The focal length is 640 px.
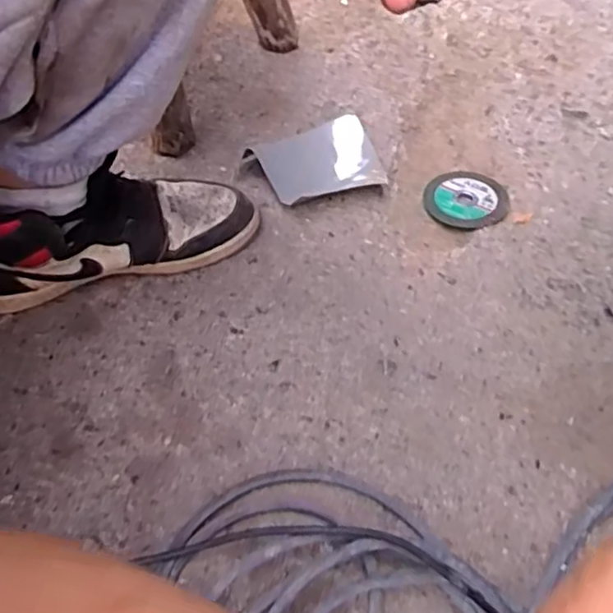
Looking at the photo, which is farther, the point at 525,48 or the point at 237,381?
the point at 525,48

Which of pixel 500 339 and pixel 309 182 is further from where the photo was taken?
pixel 309 182

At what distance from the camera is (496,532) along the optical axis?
486 millimetres

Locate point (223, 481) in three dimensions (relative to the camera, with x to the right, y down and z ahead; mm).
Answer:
(-65, 138, 506)

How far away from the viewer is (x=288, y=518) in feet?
1.60

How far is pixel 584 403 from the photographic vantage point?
56.3 centimetres

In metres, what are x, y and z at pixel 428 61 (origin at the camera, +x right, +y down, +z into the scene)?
(0.151, -0.304, 0.800)

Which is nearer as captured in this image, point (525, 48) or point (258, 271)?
point (258, 271)

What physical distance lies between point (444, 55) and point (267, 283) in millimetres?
411

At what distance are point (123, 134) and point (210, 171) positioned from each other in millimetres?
224

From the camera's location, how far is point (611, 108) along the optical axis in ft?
2.49

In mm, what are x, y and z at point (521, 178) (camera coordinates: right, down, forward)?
(232, -138, 695)

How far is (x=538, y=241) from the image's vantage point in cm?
64.5

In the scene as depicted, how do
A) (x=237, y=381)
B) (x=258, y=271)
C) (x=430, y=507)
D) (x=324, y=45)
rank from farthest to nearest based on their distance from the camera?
(x=324, y=45) → (x=258, y=271) → (x=237, y=381) → (x=430, y=507)

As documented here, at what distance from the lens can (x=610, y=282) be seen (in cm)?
61.9

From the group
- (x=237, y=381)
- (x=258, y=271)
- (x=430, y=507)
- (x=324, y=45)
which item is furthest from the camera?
(x=324, y=45)

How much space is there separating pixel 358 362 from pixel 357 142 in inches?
10.27

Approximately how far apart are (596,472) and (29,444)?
45.6cm

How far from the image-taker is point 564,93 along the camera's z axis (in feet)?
2.55

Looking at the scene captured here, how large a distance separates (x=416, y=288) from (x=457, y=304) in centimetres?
4.1

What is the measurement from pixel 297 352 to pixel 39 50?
30.6cm

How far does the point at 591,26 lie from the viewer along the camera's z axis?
83.0 cm

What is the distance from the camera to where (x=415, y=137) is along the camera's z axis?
2.404 ft
